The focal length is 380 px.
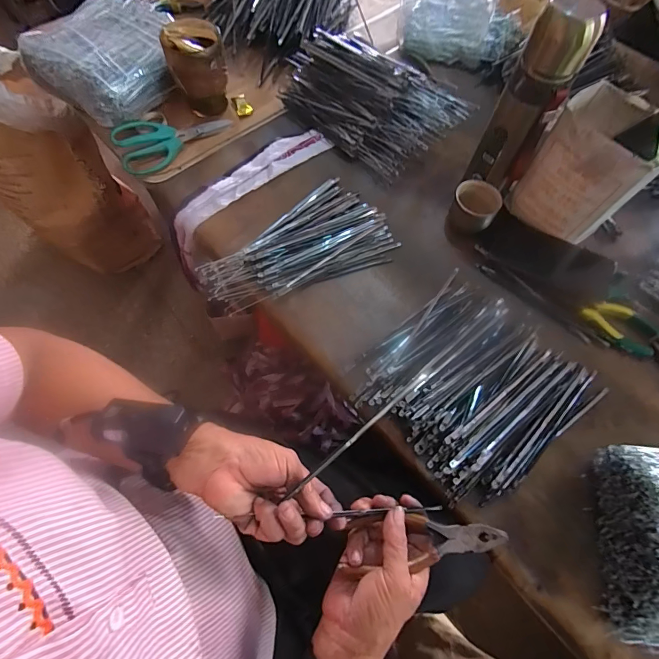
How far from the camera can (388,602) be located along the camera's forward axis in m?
0.297

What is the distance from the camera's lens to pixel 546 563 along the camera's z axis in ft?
1.283

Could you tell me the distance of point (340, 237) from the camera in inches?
20.79

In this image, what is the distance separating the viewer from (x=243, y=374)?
41.44 inches

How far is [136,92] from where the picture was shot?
1.931ft

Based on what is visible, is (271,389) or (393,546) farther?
(271,389)

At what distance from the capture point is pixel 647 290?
1.629 ft

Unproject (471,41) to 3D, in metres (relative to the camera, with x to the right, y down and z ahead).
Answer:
(0.260, -0.528, 0.687)

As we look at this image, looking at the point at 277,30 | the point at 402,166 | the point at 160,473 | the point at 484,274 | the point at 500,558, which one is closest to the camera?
the point at 160,473

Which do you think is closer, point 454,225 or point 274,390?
point 454,225

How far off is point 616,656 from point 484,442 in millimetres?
229

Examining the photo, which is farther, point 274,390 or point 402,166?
point 274,390

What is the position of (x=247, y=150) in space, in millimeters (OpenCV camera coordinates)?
(-133, -290, 607)

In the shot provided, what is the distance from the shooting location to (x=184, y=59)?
0.559m

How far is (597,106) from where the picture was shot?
0.463 m

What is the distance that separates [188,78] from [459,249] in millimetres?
487

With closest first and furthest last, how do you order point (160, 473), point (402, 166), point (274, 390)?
point (160, 473)
point (402, 166)
point (274, 390)

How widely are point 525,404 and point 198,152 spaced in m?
0.606

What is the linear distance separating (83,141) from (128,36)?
0.356 metres

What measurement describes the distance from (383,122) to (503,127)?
18.6 cm

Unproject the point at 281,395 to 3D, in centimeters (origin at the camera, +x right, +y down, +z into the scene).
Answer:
(-12.1, 16.5, 94.3)

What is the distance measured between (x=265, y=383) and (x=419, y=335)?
23.20 inches

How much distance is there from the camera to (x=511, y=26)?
28.51 inches
